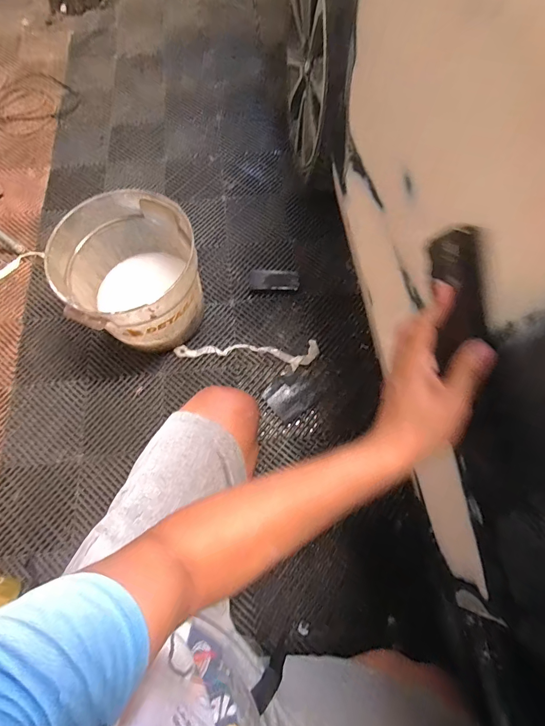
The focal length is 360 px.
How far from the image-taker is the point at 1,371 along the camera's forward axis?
0.953 meters

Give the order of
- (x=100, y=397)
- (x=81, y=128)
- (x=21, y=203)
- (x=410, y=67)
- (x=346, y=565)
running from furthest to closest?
1. (x=81, y=128)
2. (x=21, y=203)
3. (x=100, y=397)
4. (x=346, y=565)
5. (x=410, y=67)

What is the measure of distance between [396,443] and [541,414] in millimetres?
115

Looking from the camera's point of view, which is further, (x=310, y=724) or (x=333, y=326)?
(x=333, y=326)

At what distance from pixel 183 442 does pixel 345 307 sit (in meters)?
0.649

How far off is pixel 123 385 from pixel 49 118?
1.102 m

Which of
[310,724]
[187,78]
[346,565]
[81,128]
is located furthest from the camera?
[187,78]

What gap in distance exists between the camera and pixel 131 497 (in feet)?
1.733

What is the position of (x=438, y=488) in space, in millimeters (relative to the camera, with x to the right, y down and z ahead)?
(239, 178, 541)

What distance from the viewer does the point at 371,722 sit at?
0.481 m

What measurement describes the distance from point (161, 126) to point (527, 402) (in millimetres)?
1472

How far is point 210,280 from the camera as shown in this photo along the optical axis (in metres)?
1.064

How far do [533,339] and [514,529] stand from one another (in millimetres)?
188

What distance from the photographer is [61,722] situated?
188mm

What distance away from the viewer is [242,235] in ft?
3.676

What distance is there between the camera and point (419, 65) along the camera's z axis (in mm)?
391

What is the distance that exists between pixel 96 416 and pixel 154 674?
2.411ft

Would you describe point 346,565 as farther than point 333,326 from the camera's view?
No

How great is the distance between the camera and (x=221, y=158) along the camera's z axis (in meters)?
1.230

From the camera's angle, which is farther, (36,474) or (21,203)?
(21,203)

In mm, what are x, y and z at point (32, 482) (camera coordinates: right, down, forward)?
(-575, 283, 863)

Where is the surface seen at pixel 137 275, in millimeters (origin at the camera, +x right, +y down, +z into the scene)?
(-369, -240, 961)

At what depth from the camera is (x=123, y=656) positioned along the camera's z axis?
229 millimetres
